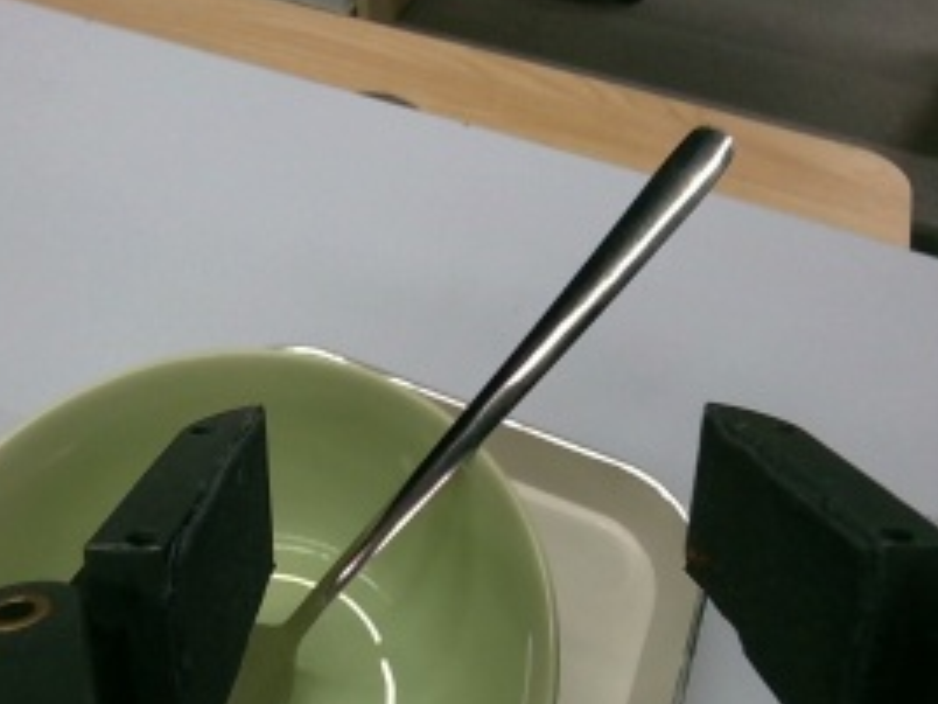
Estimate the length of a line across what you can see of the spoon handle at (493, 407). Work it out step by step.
Actual size: about 11.6 cm
Opposite edges: (335, 598), (720, 135)
Size in the image = sqrt((720 - 335)^2 + (598 - 135)^2) = 602 px
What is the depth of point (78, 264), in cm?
27.3
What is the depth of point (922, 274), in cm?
28.5
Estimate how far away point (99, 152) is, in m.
0.311
